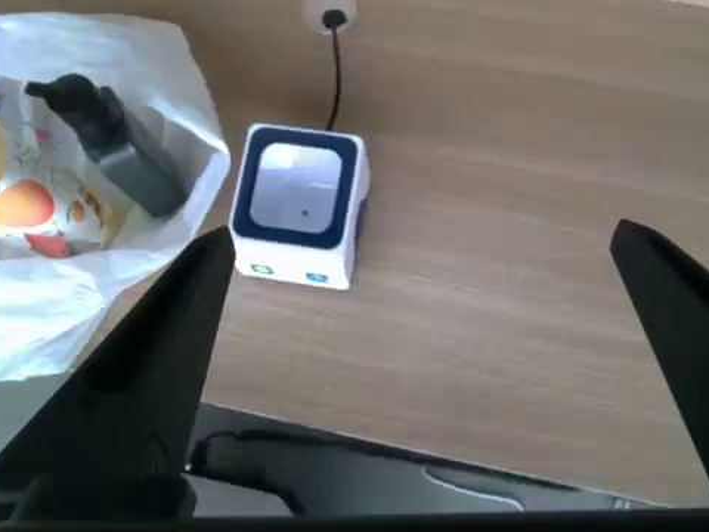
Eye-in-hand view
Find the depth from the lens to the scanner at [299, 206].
370 millimetres
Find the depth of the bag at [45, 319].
382 millimetres
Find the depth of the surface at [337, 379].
386 millimetres
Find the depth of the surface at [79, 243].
417 millimetres
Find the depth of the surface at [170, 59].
426 millimetres
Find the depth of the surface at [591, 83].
455 millimetres
